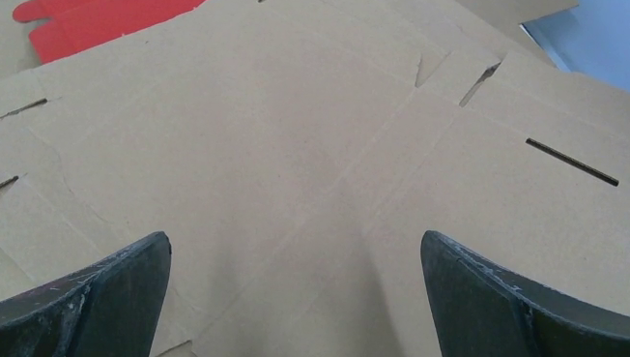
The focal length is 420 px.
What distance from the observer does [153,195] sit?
22.0cm

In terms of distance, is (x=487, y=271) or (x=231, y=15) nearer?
(x=487, y=271)

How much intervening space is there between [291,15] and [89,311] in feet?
0.857

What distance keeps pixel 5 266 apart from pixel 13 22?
21.5cm

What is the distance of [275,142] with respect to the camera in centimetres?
24.1

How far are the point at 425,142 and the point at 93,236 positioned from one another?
18.5 centimetres

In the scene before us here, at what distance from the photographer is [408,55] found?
0.285 m

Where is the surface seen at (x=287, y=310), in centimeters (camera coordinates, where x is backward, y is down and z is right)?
(-19.1, 6.0, -1.3)

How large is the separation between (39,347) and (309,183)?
0.537 feet

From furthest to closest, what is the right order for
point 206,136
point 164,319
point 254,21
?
point 254,21 → point 206,136 → point 164,319

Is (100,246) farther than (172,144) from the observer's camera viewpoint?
No

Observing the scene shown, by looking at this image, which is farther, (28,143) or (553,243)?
(28,143)

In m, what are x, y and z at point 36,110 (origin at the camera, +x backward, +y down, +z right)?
(-0.249, -0.041, -0.169)

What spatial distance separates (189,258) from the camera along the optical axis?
0.203m

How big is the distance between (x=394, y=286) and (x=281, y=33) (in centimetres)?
19.0

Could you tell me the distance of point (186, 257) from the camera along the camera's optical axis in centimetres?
20.3

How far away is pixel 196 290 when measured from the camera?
0.637 ft

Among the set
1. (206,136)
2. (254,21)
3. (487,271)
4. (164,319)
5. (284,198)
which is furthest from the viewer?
(254,21)

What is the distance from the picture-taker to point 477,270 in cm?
10.7

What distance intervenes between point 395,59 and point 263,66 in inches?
3.50

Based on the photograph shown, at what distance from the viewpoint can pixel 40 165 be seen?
0.227m

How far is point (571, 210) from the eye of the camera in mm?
215

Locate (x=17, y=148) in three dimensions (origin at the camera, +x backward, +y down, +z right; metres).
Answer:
(-0.233, -0.017, -0.169)
